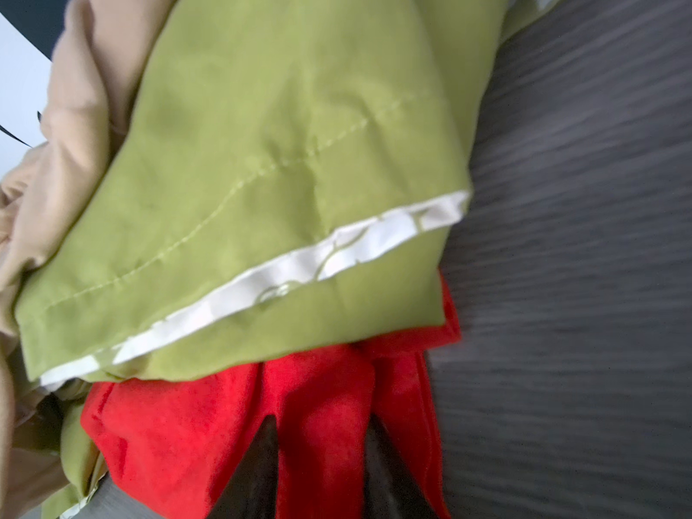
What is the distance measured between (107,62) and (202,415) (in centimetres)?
11.3

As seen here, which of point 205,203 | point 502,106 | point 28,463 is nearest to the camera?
point 205,203

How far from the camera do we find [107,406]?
0.354 ft

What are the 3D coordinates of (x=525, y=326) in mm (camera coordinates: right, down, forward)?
(46, 16, 80)

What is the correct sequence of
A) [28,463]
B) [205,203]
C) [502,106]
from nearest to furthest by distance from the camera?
[205,203]
[502,106]
[28,463]

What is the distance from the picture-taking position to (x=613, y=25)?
3.16 inches

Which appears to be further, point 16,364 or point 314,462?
point 16,364

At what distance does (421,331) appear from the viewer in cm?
8.4

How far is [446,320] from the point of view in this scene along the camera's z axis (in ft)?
0.27

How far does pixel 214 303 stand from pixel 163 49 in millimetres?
80

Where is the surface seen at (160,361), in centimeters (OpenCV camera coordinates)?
(-6.0, 3.1, 8.8)

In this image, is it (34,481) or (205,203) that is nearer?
(205,203)

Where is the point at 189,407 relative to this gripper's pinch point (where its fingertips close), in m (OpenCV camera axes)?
(-0.046, -0.003, 0.003)

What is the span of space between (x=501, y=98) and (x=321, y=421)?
106mm

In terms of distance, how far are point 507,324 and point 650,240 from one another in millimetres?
33

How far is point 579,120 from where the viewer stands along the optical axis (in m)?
0.08

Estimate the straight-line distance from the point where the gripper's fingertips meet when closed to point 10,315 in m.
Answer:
0.12

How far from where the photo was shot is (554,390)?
0.244 feet

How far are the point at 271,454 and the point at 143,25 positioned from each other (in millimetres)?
132

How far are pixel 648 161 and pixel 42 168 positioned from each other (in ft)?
0.55

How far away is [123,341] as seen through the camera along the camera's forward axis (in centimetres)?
7.1

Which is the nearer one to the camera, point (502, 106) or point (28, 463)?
point (502, 106)

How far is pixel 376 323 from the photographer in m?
0.07

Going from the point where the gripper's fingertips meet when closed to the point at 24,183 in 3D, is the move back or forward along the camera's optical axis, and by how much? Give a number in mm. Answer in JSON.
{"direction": "forward", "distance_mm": 30}

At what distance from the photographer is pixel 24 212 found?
0.09 meters

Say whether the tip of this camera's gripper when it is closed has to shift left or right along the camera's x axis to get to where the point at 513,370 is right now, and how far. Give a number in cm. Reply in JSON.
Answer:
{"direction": "right", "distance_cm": 5.2}

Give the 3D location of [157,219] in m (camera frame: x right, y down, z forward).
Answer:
(-0.052, -0.010, 0.076)
